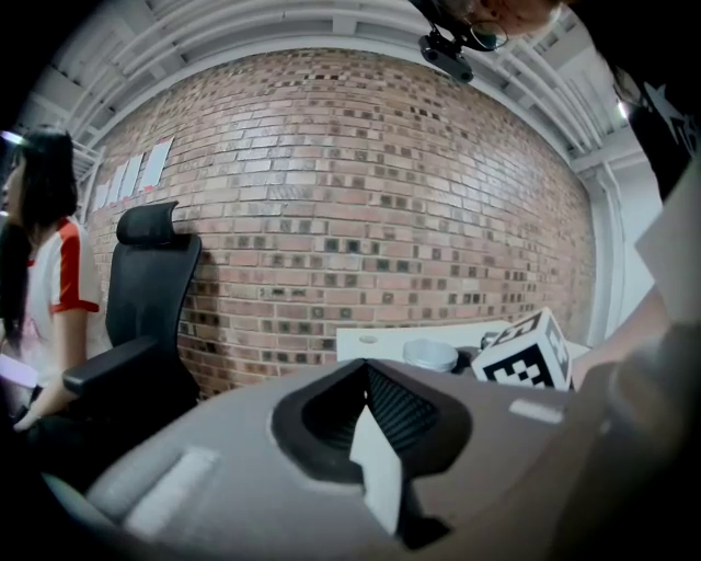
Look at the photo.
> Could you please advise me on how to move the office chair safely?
Hold it firmly by the backrest or armrest and move it slowly, keeping clear of the person beside it.
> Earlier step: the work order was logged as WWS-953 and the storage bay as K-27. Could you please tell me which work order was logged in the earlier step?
WWS-953
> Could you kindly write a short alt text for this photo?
Fisheye view from a gripper in a room with a brick wall, an office chair, a white table and two people partly in view.
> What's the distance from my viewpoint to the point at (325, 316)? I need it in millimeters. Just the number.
542
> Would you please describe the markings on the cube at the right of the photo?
The cube has black-and-white, blocky square patterns that look like fiducial markers.
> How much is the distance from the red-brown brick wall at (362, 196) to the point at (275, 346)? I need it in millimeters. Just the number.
609
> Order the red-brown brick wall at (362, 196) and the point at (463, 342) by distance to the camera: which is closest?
point at (463, 342)
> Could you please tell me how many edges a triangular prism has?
A triangular prism has nine edges.
